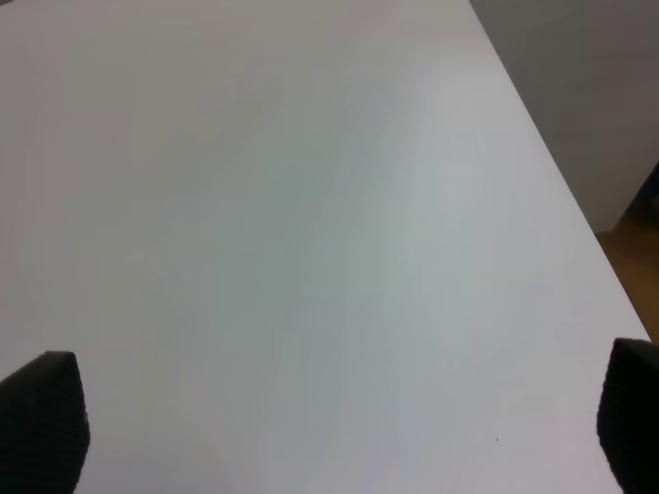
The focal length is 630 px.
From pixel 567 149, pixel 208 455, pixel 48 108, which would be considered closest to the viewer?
pixel 208 455

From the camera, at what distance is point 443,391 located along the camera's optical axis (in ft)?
1.04

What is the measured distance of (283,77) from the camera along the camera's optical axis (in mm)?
485

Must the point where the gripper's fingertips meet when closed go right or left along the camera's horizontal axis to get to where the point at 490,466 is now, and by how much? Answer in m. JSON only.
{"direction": "right", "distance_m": 0.071}

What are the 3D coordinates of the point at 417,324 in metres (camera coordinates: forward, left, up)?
(0.343, -0.047, -0.042)

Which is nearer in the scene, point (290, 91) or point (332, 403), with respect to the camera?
point (332, 403)

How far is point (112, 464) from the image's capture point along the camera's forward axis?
28.7 centimetres

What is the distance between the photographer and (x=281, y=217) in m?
0.39

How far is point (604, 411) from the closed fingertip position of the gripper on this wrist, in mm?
51

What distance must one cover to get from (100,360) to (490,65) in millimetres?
373

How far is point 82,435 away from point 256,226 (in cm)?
27.0

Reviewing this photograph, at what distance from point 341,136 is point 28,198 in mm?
206

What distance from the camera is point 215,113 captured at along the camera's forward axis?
45.2 cm

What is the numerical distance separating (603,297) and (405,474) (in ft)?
0.53

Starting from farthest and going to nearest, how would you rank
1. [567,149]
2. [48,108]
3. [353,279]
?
[567,149] > [48,108] > [353,279]

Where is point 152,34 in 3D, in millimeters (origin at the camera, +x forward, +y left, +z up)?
(513, 145, 173)

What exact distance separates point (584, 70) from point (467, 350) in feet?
2.10

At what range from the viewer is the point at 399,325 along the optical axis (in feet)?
1.12

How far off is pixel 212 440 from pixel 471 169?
24.7 cm

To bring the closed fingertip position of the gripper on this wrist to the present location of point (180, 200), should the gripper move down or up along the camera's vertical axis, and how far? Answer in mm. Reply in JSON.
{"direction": "up", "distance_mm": 60}

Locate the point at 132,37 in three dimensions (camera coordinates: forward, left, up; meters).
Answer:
(0.509, 0.160, 0.169)

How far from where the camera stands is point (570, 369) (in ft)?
1.08

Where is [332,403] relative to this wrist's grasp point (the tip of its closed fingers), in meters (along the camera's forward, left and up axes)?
(0.191, 0.002, -0.047)

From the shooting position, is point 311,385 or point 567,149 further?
point 567,149

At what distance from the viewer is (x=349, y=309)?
348 mm

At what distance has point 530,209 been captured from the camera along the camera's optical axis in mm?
406

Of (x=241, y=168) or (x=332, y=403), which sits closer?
(x=332, y=403)
